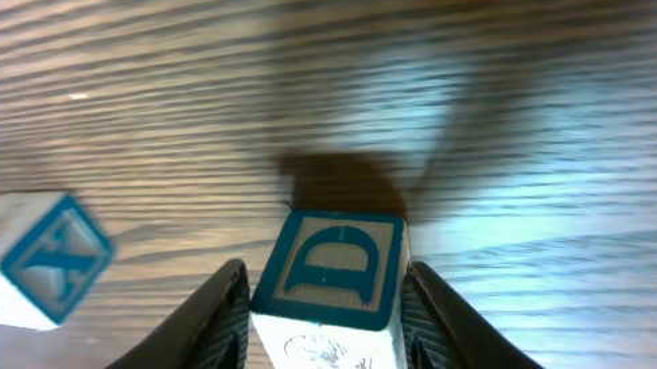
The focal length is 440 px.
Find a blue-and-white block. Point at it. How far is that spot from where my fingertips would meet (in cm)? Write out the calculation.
Where the fingertips would meet: at (322, 285), depth ≈ 9.5 cm
Blue-and-white block: at (325, 299), depth ≈ 8.8 cm
Ahead = object depth − fingertip depth = 8.8 − 9.5 = -0.7 cm
Right of the fingertips ≈ 0.1 cm
Down from the fingertips ≈ 0.1 cm
Distance = √(ahead² + right² + down²) = √((-0.7)² + 0.1² + 0.1²) = 0.7 cm
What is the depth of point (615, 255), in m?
0.095
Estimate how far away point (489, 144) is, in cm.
8.6
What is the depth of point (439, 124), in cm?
8.6
